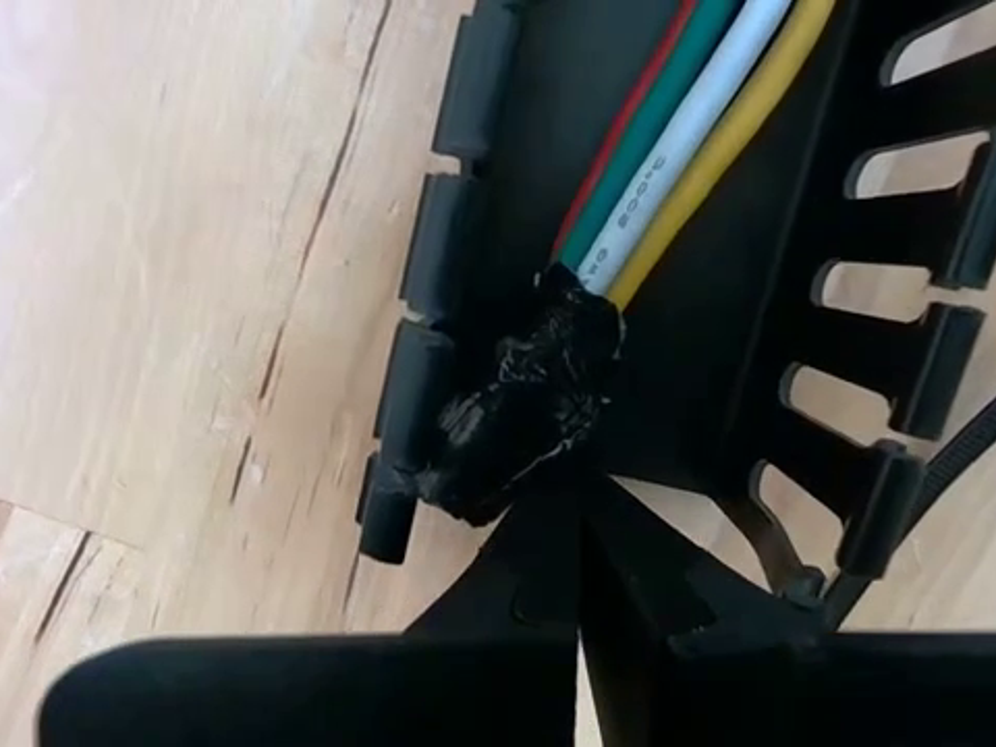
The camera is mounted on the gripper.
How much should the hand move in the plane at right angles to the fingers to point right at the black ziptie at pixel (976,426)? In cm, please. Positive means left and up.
(-6.1, 1.4)
